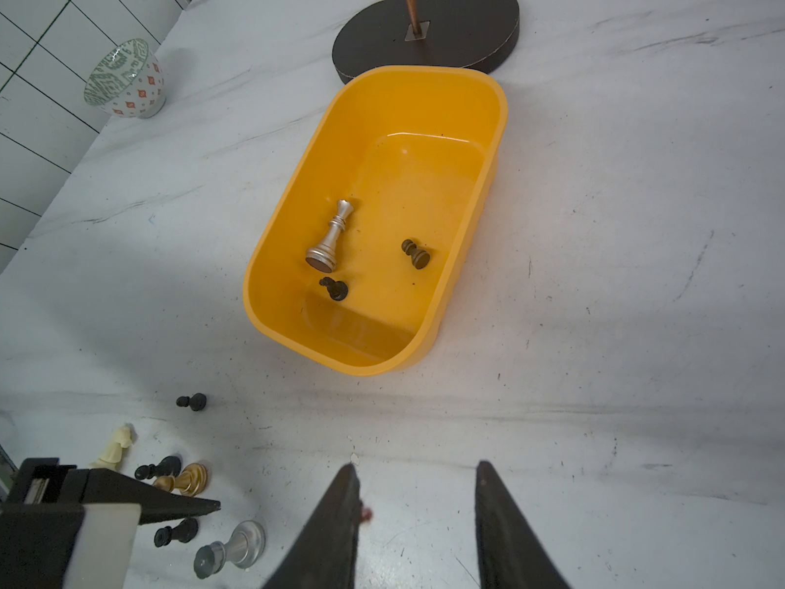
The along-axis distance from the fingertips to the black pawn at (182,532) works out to 9.6 cm.
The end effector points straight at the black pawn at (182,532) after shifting 19.0 cm to the left and 19.5 cm down.
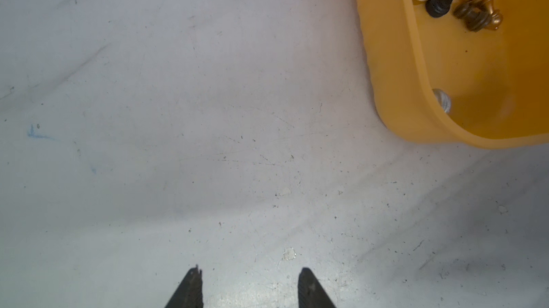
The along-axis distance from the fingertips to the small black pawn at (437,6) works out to 17.5 cm.
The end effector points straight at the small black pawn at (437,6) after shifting 17.4 cm to the right and 10.1 cm up.
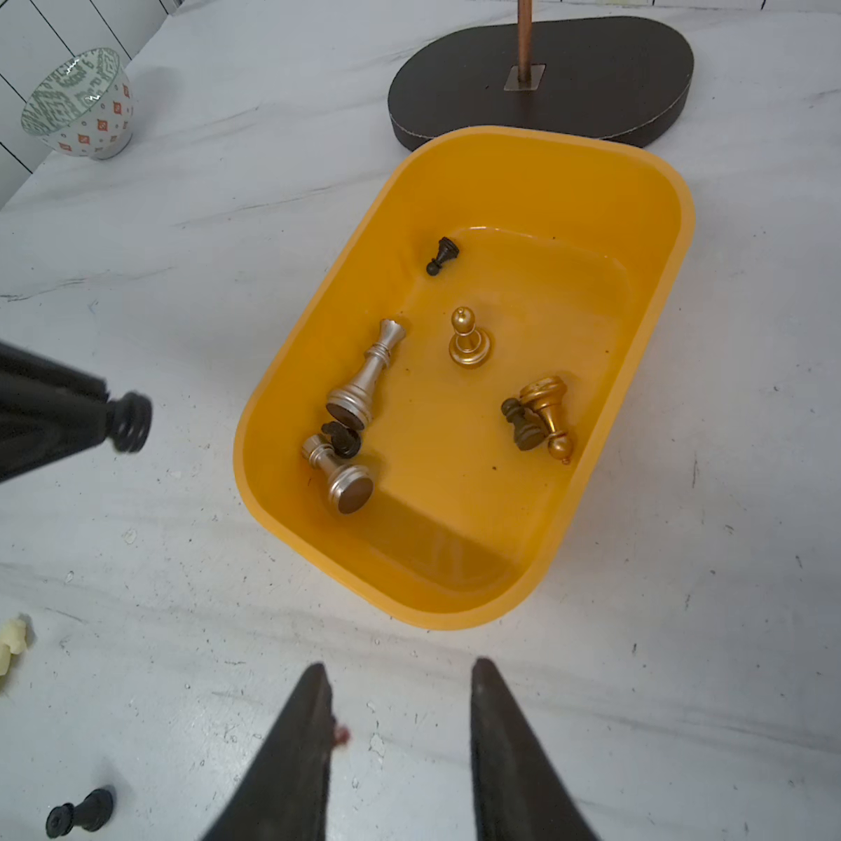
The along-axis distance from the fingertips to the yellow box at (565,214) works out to 24.4 cm.
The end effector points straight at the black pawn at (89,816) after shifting 15.8 cm to the left and 19.0 cm down.
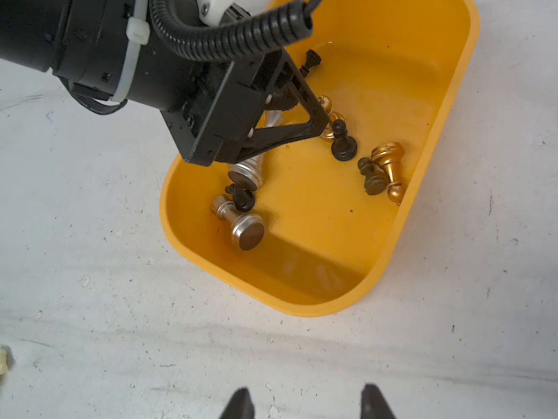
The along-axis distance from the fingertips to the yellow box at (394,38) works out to 27.5 cm.
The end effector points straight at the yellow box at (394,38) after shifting 7.6 cm to the right and 6.5 cm up.
